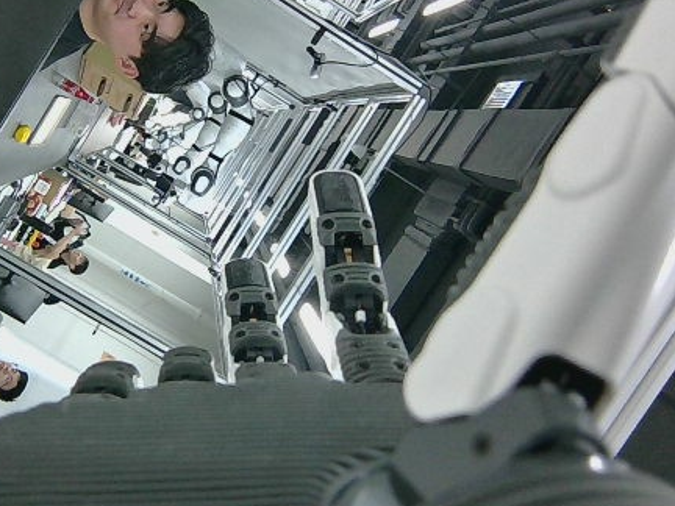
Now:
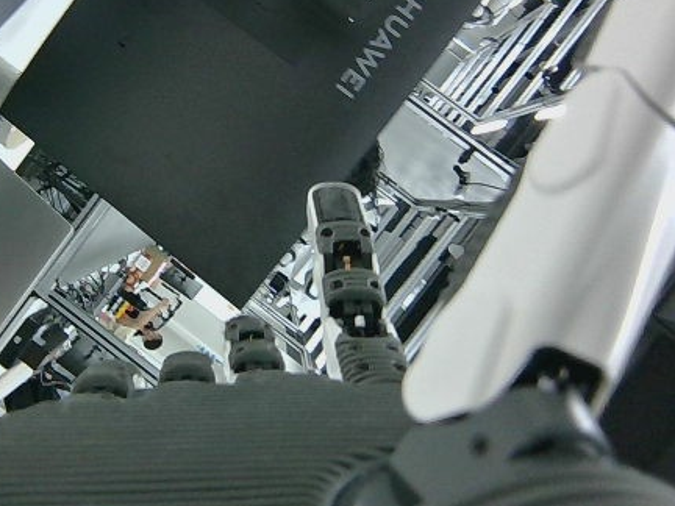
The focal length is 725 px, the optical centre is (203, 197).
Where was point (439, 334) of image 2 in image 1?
on the gripper
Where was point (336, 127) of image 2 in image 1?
out of view
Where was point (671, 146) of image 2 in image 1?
moved
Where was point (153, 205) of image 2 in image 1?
out of view
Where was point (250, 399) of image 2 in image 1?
on the gripper
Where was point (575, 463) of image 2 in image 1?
on the gripper
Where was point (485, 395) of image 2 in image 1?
on the gripper
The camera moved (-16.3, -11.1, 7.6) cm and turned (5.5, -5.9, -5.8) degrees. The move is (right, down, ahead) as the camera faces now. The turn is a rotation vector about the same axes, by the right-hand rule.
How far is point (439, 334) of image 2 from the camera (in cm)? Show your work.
Match in image 1: it moves with the camera, so can't triangulate
Depth: about 8.4 cm
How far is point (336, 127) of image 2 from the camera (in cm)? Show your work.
Match in image 1: out of view, so can't triangulate
Depth: about 65.9 cm
